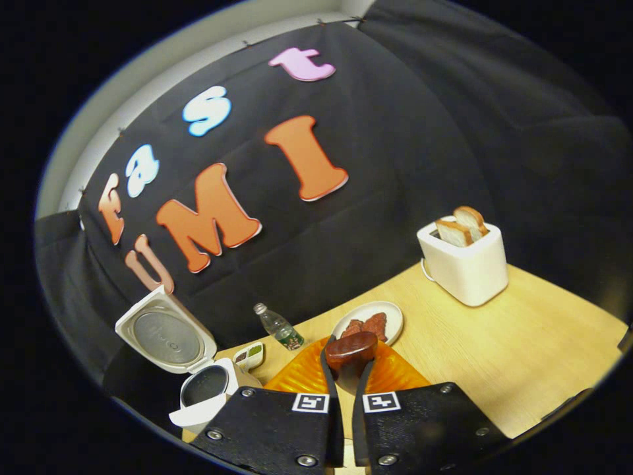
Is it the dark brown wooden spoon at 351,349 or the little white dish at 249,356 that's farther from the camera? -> the little white dish
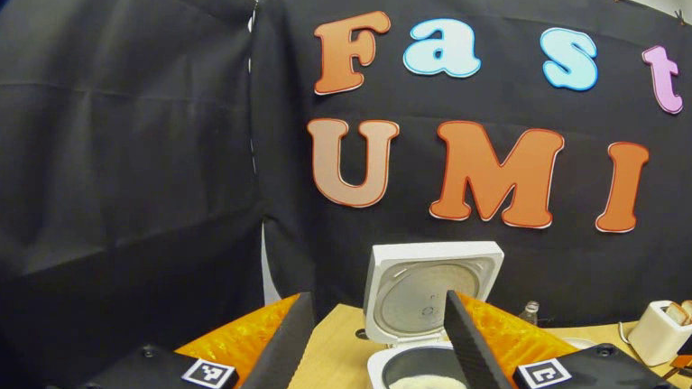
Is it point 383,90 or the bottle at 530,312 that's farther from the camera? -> point 383,90
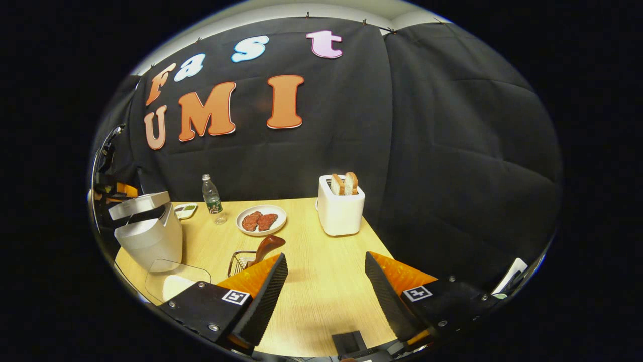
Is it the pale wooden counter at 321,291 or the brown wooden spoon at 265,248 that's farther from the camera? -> the pale wooden counter
